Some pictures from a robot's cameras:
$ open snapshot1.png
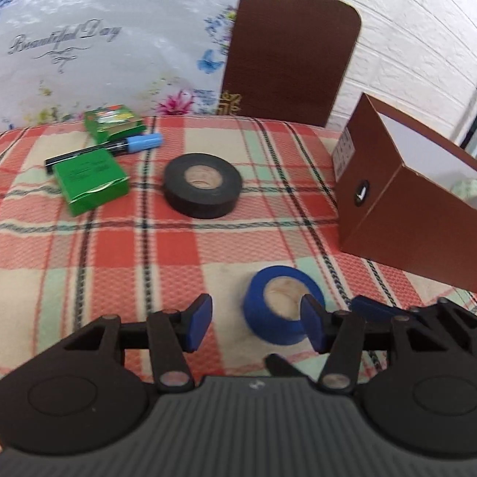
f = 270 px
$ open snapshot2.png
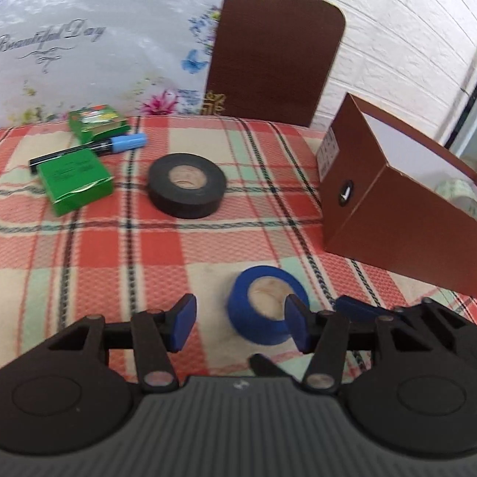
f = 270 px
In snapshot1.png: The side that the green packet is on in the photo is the left.
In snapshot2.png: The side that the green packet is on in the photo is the left.
